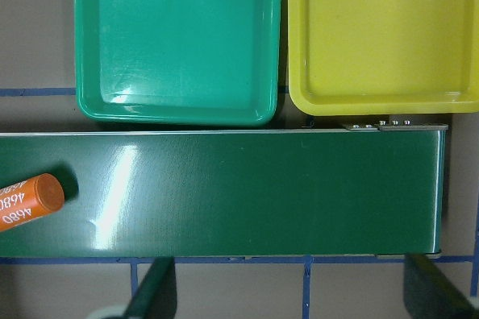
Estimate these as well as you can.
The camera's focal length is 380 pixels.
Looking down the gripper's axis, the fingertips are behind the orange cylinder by 0.25m.
